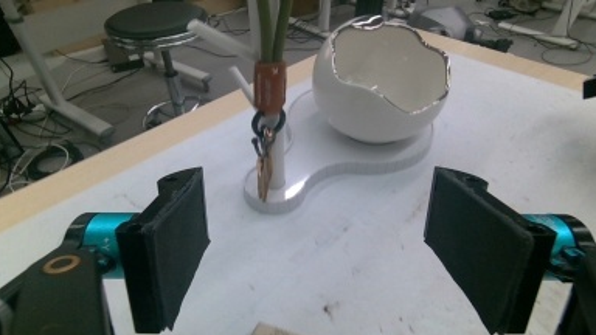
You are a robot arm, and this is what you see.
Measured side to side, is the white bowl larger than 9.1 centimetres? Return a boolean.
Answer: True
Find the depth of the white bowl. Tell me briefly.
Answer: Approximately 37.6 centimetres.
